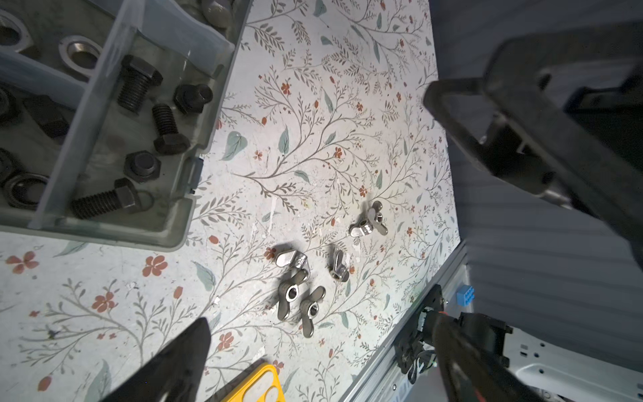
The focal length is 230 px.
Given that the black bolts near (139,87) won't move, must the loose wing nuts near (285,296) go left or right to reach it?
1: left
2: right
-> 1
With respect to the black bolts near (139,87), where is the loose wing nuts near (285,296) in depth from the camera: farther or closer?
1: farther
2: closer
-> 1
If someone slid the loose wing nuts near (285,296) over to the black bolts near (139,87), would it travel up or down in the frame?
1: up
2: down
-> 1
